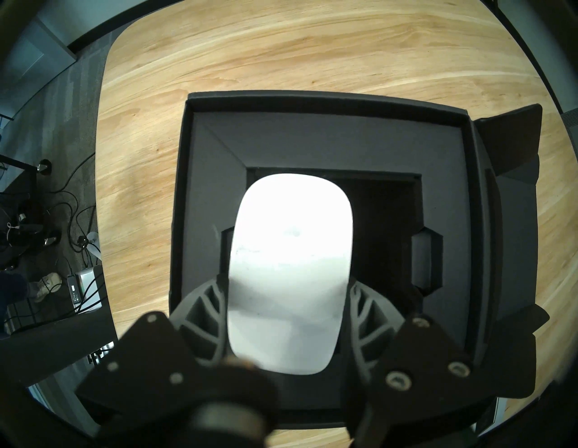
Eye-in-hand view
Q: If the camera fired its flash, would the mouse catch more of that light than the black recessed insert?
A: Yes
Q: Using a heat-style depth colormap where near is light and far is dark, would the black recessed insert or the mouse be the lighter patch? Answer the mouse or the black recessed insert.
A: The mouse
